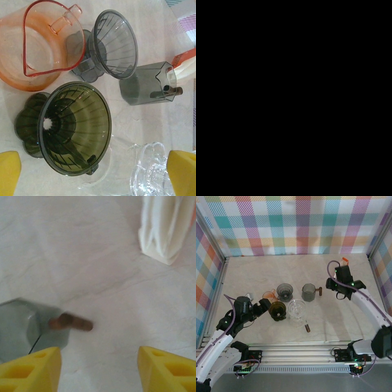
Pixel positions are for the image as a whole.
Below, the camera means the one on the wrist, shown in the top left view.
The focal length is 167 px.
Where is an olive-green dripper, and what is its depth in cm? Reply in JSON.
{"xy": [73, 128], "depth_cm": 24.4}
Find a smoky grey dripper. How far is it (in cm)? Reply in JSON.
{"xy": [113, 43], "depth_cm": 29.7}
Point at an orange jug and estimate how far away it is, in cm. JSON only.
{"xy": [31, 49], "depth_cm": 24.2}
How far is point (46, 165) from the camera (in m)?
0.245
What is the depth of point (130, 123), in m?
0.399
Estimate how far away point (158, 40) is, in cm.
54.0
